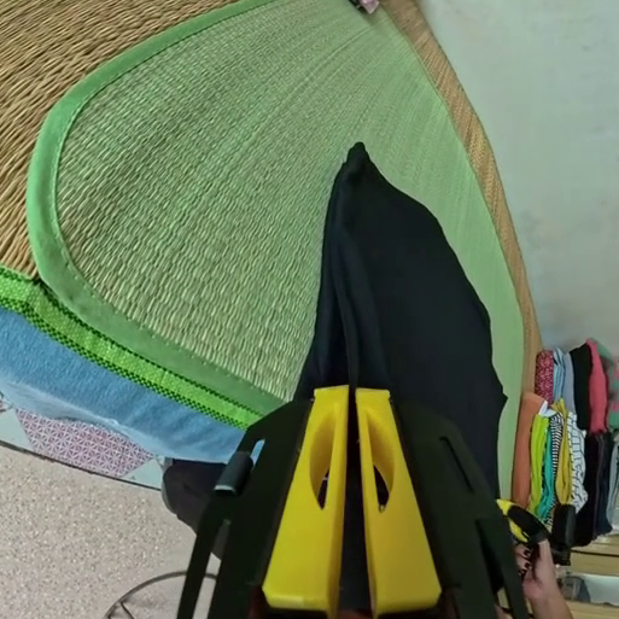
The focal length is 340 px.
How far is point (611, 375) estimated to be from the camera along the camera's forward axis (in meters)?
1.134

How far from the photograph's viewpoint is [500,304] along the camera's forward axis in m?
0.837

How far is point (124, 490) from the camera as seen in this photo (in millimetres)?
609

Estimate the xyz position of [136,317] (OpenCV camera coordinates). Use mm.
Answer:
(-90, 0, 169)

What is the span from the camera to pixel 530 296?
4.356ft

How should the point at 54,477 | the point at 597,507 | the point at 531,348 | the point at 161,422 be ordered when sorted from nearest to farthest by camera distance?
the point at 161,422 < the point at 54,477 < the point at 597,507 < the point at 531,348

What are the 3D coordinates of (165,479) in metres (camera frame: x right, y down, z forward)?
(-0.309, 0.329, 0.609)

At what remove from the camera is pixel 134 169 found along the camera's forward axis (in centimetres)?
17.8

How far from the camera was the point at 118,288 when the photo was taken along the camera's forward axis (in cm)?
16.4

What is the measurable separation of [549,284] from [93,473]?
1776mm

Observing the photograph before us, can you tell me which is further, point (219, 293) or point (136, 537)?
point (136, 537)

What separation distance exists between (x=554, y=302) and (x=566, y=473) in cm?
92.9

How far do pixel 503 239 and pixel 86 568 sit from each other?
1.421 m

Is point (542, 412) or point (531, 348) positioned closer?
point (542, 412)

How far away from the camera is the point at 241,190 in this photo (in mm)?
240

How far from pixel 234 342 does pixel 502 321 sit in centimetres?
84.8

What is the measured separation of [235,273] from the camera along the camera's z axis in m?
0.224

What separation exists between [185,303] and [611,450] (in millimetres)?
1608

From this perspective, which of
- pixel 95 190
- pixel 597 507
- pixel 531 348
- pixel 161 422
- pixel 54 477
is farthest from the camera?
pixel 531 348

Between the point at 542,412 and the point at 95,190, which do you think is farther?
the point at 542,412

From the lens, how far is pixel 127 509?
0.598 metres

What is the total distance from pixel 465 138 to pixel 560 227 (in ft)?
2.110

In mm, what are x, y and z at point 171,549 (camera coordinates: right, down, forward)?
(-353, 540, 636)
